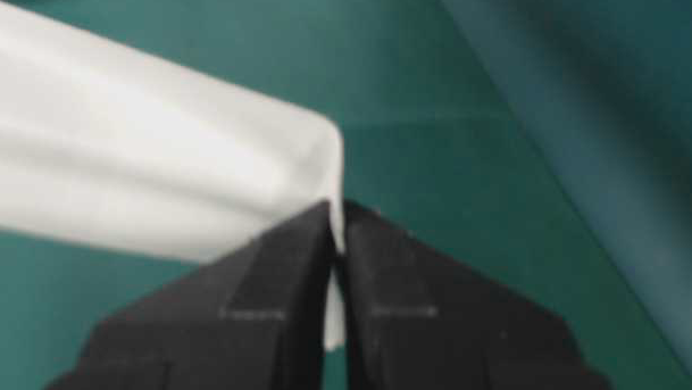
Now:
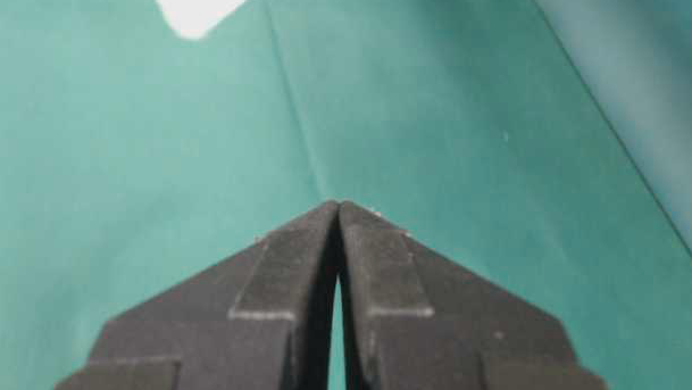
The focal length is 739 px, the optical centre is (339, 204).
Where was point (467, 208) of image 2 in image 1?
hidden
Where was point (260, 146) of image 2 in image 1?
hidden
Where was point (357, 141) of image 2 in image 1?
hidden
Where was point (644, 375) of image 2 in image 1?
out of view
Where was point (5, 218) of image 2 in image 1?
out of view
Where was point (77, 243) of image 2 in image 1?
out of view
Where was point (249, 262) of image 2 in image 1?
on the gripper
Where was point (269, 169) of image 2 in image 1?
hidden
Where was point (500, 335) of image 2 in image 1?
on the gripper
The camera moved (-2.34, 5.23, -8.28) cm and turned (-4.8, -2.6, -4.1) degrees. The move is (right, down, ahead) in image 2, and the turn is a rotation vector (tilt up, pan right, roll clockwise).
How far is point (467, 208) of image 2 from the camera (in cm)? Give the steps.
In image 1: hidden, so can't triangulate
Depth by eye ≈ 43.7 cm
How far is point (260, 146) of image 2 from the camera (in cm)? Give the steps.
In image 1: hidden, so can't triangulate
Depth by eye ≈ 43.6 cm
